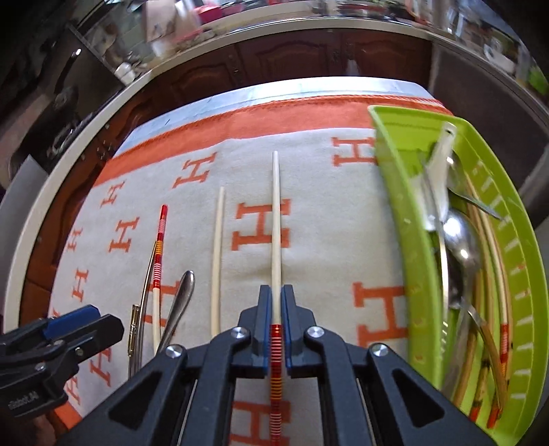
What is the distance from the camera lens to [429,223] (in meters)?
0.118

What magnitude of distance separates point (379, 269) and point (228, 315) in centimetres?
10.7

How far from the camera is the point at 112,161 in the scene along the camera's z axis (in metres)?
0.328

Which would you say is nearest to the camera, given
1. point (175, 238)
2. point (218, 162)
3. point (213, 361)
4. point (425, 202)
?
point (213, 361)

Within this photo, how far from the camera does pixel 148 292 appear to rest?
0.157 meters

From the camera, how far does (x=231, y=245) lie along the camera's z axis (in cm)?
16.0

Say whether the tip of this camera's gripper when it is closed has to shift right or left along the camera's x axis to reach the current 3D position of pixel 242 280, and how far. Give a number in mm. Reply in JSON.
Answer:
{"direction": "left", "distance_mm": 24}

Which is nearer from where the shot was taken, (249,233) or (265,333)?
(265,333)

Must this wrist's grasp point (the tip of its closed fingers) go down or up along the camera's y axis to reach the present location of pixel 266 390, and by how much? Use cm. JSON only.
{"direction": "down", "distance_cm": 5.9}

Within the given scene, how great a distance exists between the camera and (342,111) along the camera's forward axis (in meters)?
0.219

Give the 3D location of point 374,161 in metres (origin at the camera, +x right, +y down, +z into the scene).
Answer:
(0.092, -0.070, 0.170)

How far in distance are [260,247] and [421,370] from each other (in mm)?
132

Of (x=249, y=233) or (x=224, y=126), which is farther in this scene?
(x=224, y=126)

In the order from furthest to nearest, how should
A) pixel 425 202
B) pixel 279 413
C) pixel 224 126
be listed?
1. pixel 224 126
2. pixel 425 202
3. pixel 279 413

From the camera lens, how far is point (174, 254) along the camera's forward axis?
0.553 feet

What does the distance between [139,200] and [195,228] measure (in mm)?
117

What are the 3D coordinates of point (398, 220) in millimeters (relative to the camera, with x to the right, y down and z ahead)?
(87, -11, 130)

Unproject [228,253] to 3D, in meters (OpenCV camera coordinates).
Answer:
(-0.036, 0.013, 0.157)

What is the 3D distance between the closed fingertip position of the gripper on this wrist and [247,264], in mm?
33

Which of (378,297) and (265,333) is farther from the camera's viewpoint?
(378,297)

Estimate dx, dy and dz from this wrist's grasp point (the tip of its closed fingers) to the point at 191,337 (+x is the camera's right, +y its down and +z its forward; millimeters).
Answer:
(-62, 36, 2)

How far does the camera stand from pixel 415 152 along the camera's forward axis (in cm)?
16.3

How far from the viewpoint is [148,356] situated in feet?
0.418

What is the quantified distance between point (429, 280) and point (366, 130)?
183 millimetres

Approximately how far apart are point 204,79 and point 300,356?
0.880 meters

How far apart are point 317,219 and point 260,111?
19.1 cm

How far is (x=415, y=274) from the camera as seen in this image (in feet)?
0.317
